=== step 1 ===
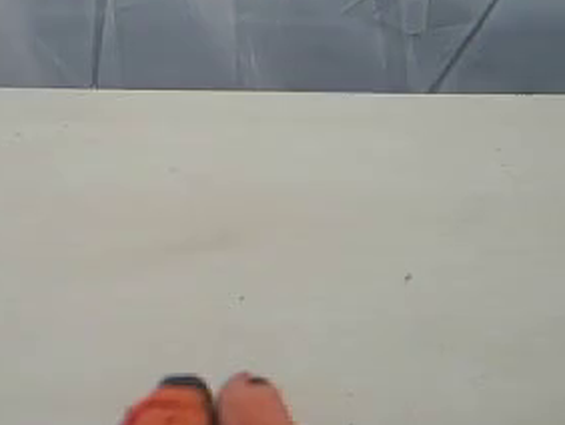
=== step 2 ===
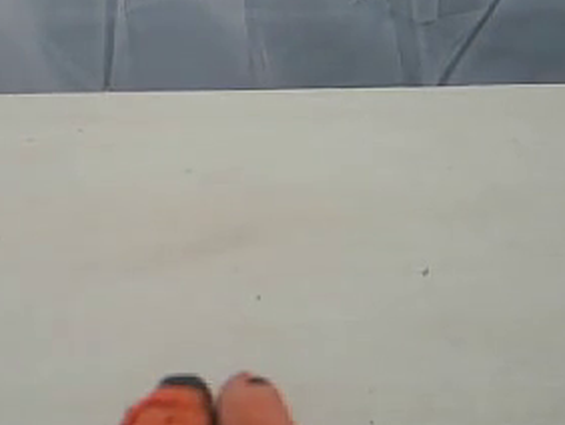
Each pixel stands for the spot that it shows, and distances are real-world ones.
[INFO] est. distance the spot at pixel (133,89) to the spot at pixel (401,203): 35.2 centimetres.
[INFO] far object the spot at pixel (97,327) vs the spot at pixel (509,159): The spot at pixel (509,159).
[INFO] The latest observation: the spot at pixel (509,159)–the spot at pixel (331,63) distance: 27.2 centimetres.
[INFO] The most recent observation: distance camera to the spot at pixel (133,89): 83.1 centimetres.
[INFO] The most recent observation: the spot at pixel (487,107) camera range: 66.5 centimetres.
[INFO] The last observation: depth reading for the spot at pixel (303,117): 65.4 centimetres.
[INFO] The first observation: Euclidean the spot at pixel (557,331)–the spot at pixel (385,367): 8.6 centimetres.
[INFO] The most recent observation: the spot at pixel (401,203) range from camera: 55.3 centimetres.
